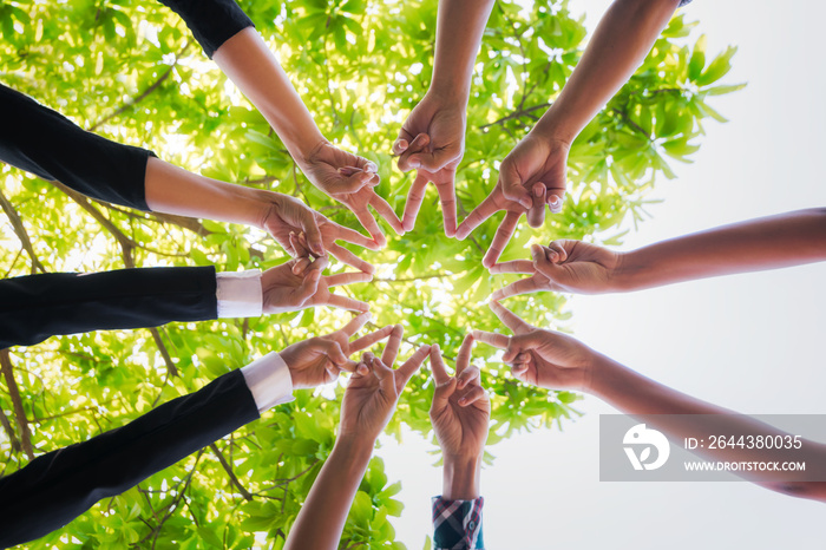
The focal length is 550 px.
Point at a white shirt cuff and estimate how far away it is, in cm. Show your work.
Position in the image: (269, 381)
Endpoints: (262, 358), (275, 404)
Size in pixels = √((275 - 262)² + (404 - 358)²) = 48 px
True size ≈ 6.5 cm
Distance = focal length × true size / size in pixels = 550 × 6.5 / 48 = 74.5 cm
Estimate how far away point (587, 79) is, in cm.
73.3
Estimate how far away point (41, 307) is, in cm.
67.3
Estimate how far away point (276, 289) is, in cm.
79.6
